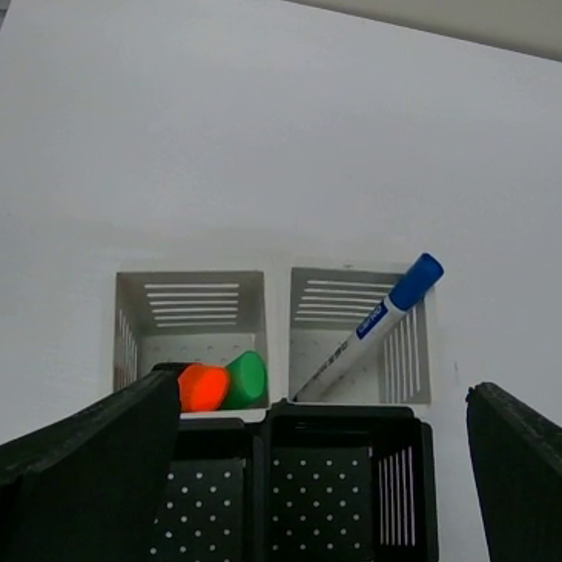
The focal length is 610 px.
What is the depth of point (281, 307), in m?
0.314
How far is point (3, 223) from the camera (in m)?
0.407
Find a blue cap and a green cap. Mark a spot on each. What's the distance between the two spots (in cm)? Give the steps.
Blue cap: at (424, 274), depth ≈ 32.1 cm
Green cap: at (246, 370), depth ≈ 30.5 cm
Gap across the image ≈ 10.5 cm
Depth gap = 32.1 − 30.5 = 1.6 cm
Total distance = √(gap across the image² + depth gap²) = √(10.5² + 1.6²) = 10.6 cm
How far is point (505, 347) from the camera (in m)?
0.452
